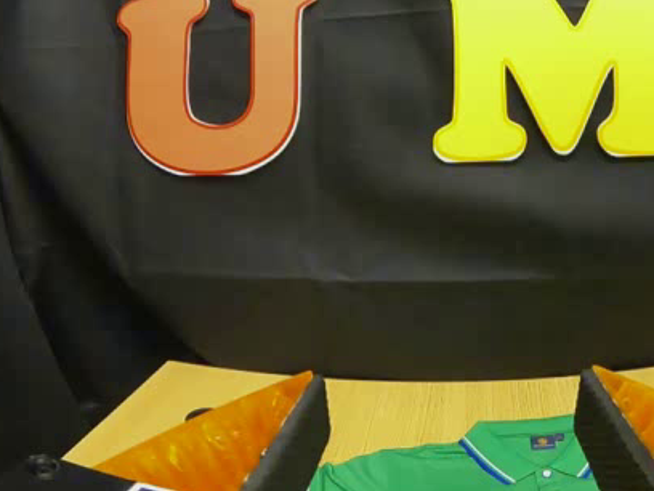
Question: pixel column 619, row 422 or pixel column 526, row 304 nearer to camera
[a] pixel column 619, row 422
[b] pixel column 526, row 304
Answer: [a]

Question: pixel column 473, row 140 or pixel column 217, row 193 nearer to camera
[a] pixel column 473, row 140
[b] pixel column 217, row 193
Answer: [a]

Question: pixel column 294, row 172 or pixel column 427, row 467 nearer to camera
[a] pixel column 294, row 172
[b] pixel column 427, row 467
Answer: [b]

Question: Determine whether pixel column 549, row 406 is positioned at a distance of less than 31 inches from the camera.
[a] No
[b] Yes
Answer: [b]

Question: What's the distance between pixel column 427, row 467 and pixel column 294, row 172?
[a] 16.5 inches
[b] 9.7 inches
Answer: [a]

